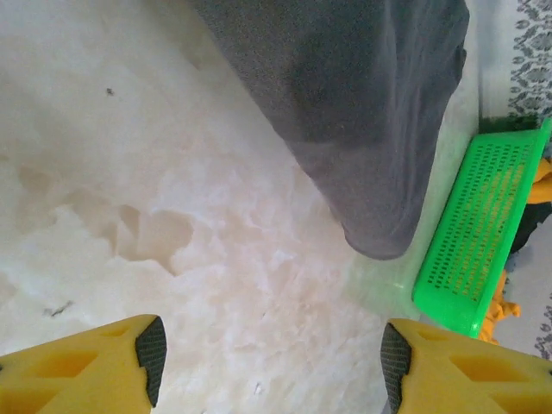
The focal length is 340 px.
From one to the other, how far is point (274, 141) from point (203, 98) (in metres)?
0.06

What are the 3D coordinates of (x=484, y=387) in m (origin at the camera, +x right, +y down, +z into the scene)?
(0.038, 0.031, 0.059)

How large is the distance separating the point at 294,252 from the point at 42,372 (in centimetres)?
18.1

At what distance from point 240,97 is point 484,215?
456 mm

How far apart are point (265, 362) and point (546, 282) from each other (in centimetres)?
64.5

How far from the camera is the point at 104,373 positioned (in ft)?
0.21

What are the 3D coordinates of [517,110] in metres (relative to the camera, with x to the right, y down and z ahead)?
(0.414, -0.166, 0.560)

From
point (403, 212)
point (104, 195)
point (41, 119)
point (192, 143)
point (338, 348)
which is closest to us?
point (41, 119)

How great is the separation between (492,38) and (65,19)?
0.55 metres

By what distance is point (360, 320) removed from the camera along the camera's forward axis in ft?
1.23

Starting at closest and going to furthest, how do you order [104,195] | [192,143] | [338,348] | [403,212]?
[104,195], [192,143], [403,212], [338,348]

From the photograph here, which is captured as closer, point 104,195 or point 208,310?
point 104,195

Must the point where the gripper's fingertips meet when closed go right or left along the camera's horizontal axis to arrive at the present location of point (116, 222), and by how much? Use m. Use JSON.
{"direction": "left", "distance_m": 0.062}

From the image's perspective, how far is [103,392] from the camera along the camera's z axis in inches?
2.46

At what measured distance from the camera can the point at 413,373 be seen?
2.94 inches

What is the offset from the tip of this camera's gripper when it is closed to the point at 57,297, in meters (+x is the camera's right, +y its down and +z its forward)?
(-0.079, -0.002, 0.030)

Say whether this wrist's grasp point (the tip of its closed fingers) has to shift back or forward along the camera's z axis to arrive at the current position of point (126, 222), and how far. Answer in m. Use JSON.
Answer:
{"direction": "forward", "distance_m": 0.043}

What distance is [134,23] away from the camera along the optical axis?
4.71 inches

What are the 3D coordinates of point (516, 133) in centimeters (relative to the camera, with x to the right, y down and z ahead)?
(37.4, -11.6, 51.0)

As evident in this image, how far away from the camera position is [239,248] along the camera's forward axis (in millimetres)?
193

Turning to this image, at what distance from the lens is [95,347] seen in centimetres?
7.2

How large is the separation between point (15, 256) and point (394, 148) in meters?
0.17

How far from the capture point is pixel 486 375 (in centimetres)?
7.1

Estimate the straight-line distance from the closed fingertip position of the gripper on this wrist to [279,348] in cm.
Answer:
17.5

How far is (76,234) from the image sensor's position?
0.404ft

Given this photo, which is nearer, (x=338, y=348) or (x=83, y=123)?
(x=83, y=123)
